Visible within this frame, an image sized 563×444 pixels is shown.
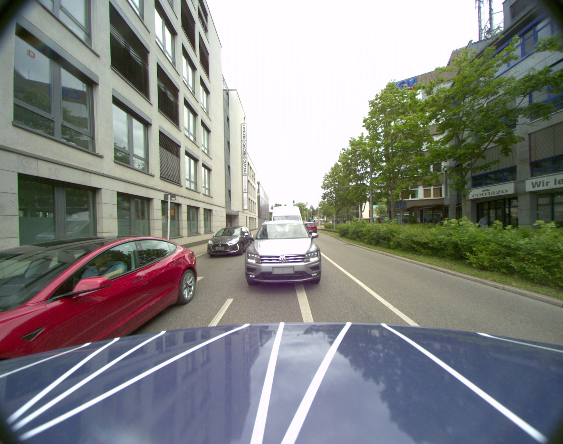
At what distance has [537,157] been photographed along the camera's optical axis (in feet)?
38.9

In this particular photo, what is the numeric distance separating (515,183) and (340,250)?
41.2ft

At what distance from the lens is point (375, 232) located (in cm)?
1142

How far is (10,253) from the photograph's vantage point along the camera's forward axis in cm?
444

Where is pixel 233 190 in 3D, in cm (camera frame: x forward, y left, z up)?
(2814, 693, 478)

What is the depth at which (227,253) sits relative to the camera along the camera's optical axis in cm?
934

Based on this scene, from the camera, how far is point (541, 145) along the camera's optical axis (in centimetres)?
1167

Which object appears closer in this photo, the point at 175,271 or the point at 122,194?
the point at 175,271

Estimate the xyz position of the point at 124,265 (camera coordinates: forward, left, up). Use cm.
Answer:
(279, 223, -58)

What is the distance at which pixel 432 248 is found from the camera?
293 inches

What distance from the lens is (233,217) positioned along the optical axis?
92.4ft

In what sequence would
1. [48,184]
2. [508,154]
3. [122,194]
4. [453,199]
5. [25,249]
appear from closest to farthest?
[25,249]
[48,184]
[122,194]
[508,154]
[453,199]

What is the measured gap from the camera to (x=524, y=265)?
4.48m

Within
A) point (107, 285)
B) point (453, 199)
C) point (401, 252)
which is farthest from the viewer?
point (453, 199)

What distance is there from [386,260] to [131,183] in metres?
11.3

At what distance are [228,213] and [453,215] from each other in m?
23.7

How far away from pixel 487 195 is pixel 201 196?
69.8 feet

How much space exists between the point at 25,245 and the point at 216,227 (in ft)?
43.3

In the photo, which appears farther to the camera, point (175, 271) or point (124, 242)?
point (124, 242)

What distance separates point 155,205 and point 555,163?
21776 mm

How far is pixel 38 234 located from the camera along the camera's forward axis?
16.9 ft

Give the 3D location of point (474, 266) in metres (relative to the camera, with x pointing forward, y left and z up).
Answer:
(5.57, -5.41, -1.20)
